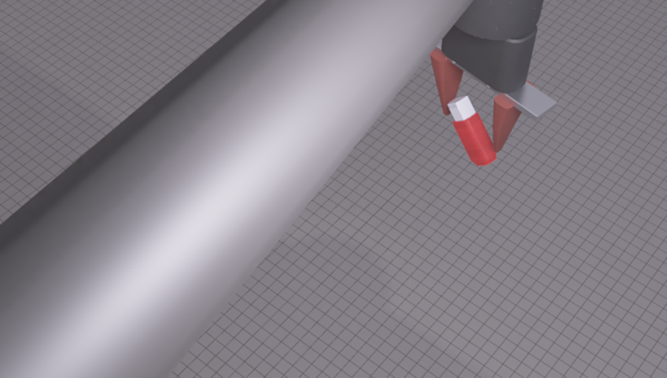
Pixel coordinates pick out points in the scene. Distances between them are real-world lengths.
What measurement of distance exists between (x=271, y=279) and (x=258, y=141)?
141.4 cm

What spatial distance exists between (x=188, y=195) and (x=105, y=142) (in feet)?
0.116

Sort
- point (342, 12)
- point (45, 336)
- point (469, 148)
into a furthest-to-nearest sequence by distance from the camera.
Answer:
point (469, 148)
point (342, 12)
point (45, 336)

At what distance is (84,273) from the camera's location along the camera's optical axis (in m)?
0.247

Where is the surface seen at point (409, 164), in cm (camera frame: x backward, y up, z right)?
(-187.6, 4.7, 14.9)

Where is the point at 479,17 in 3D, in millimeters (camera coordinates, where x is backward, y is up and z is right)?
(-630, 113, 96)

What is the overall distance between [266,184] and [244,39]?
0.063 meters

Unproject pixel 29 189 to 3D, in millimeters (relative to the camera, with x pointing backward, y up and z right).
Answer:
(-1834, -1, -583)

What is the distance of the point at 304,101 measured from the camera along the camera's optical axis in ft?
1.063

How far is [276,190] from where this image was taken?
1.002ft

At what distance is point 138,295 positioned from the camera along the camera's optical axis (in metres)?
0.254

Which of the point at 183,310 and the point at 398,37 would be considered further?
the point at 398,37

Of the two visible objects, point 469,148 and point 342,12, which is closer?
point 342,12

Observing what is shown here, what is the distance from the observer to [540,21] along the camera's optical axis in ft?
7.054

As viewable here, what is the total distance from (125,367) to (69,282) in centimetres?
2.6

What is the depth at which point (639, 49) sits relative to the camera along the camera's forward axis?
6.865 feet

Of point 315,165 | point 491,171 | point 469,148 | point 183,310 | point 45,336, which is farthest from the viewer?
point 491,171

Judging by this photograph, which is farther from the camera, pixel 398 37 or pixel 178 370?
pixel 178 370

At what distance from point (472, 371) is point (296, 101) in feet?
4.367

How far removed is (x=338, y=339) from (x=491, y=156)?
36.29 inches

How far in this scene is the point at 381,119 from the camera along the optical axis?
195.5cm

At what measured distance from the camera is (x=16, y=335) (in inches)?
9.03

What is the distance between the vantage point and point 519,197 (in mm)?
1825
